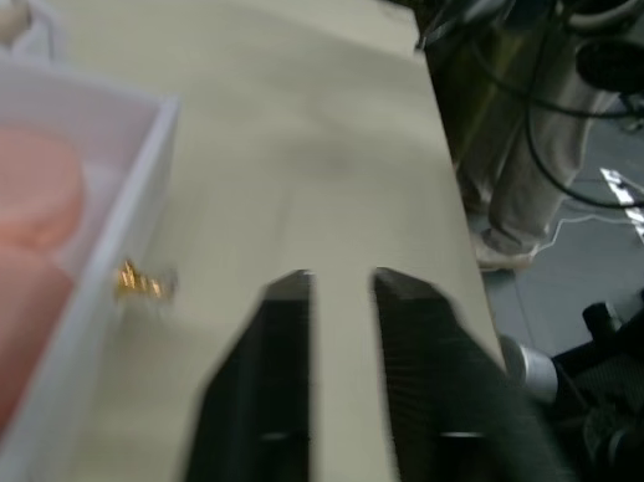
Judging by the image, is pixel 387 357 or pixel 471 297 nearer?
pixel 387 357

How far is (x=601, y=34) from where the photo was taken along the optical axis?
15.07 inches

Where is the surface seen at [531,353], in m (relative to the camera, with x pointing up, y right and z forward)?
(-0.131, 0.244, 0.581)

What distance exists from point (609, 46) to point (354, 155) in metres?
0.209

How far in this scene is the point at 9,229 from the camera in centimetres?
19.9

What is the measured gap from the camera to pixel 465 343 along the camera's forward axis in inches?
2.87

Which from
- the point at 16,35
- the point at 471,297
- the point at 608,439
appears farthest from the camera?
the point at 608,439

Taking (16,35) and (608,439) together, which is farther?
(608,439)

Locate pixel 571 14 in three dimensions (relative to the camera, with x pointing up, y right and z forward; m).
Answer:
(0.175, 0.192, 0.385)

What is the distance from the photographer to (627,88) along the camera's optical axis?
0.385 m

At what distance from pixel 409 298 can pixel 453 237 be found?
1.041ft

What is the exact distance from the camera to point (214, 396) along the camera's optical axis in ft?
0.220

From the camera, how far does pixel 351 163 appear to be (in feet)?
1.363

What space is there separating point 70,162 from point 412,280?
202 millimetres

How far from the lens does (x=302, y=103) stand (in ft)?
1.514

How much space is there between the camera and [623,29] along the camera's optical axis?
37.3 centimetres

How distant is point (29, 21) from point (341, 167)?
0.781ft
